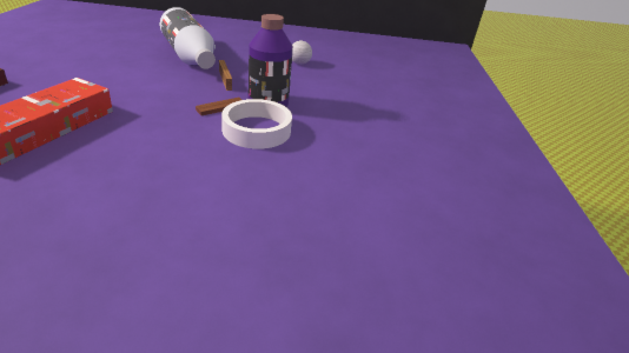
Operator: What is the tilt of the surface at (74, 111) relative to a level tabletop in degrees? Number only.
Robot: 89
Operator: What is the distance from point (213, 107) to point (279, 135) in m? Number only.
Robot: 0.124
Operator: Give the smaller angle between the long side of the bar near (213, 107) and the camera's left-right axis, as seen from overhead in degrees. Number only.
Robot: 36
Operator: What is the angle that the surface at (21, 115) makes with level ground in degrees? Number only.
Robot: 0
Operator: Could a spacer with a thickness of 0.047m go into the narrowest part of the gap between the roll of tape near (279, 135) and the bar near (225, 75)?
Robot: yes
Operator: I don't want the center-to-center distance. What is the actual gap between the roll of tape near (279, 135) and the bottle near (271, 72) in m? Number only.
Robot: 0.011
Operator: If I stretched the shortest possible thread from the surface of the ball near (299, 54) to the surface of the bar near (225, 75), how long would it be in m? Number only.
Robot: 0.125
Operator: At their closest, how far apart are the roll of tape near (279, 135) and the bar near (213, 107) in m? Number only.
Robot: 0.022
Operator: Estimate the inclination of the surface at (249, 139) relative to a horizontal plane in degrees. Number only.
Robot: 90
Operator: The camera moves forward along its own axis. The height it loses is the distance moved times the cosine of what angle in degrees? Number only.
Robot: 54
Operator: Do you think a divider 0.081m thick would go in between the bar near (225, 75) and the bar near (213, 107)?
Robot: no
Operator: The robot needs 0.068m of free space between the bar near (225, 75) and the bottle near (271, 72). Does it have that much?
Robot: no
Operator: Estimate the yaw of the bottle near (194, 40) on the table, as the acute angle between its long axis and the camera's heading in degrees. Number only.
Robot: 34
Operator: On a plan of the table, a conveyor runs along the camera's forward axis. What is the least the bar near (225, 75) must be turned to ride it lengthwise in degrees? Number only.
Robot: 24
